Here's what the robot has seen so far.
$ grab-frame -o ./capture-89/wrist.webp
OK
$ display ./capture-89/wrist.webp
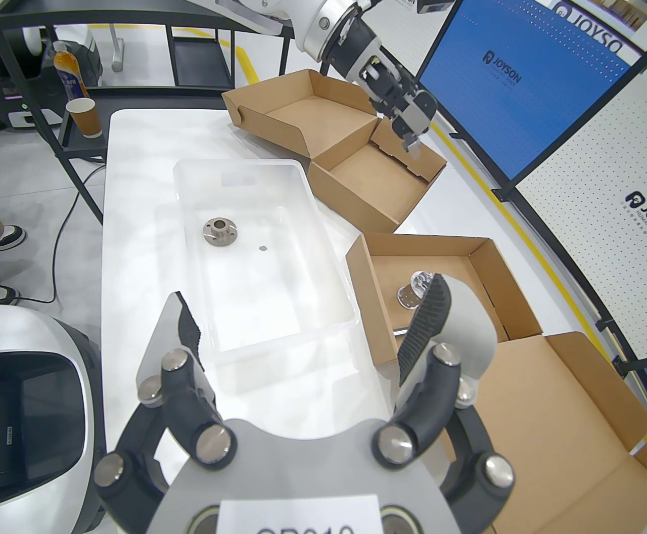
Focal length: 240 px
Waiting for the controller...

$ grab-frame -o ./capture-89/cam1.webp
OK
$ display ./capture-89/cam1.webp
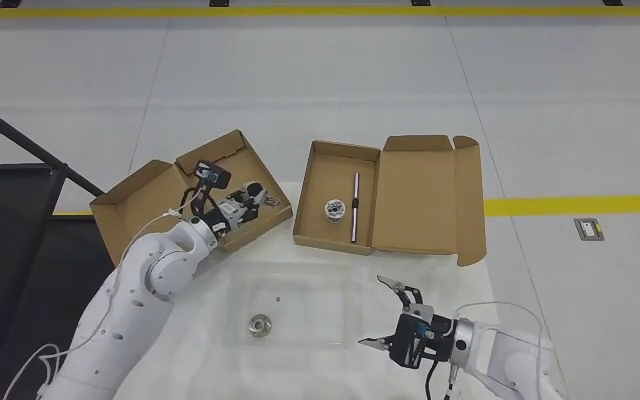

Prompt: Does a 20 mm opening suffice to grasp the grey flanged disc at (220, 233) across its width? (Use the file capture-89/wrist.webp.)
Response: No

